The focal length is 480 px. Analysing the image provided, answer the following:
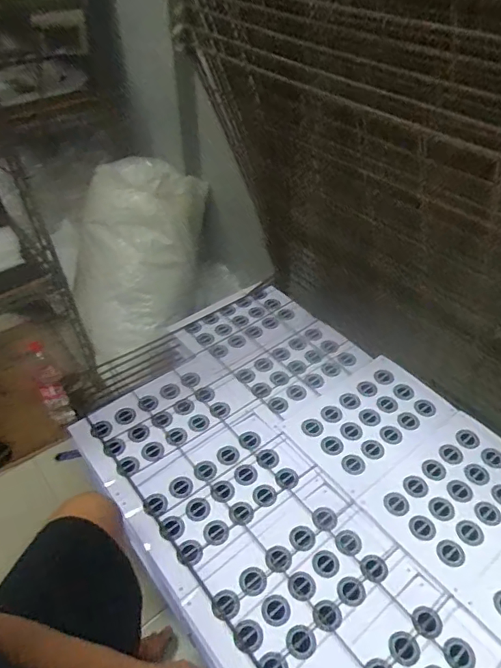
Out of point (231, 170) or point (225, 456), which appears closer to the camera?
point (225, 456)

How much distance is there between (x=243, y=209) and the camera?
5.717 ft

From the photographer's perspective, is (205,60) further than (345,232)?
No

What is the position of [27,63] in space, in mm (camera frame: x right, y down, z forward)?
(-738, -893, 1577)

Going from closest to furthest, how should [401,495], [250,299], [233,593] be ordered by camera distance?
[233,593]
[401,495]
[250,299]

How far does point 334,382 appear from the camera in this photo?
1089 millimetres

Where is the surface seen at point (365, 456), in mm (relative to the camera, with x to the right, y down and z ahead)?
(228, 240, 940)

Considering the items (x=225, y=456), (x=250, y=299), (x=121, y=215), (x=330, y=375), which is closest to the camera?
(x=225, y=456)

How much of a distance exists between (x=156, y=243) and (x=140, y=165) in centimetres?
24.9

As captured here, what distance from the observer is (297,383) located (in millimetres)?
1100

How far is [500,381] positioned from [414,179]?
18.16 inches

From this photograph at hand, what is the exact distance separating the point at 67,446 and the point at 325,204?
1.047 m

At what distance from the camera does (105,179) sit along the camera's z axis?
1496 mm

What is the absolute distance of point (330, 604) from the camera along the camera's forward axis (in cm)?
75.9

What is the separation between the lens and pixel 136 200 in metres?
1.430

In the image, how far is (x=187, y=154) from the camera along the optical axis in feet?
5.069

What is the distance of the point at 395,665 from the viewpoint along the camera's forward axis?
69.4 cm

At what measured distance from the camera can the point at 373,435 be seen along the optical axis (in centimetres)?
97.7

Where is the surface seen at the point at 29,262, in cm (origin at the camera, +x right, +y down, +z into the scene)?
(-62.0, -20.0, 133.9)

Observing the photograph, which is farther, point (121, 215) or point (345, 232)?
point (121, 215)

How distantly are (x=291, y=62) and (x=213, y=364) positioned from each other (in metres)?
0.673

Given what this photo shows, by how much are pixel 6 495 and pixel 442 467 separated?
47.32 inches

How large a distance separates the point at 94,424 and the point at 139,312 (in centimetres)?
55.9
